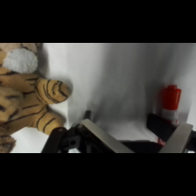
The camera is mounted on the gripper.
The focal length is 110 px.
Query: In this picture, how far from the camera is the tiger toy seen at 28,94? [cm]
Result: Approximately 12.4 cm.
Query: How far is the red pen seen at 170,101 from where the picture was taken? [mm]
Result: It's about 127 mm away.
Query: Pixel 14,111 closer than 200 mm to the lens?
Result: Yes
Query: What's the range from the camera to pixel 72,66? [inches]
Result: Somewhere near 5.4 in.
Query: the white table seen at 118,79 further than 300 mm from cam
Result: No
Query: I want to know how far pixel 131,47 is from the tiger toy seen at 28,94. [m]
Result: They're about 0.134 m apart.
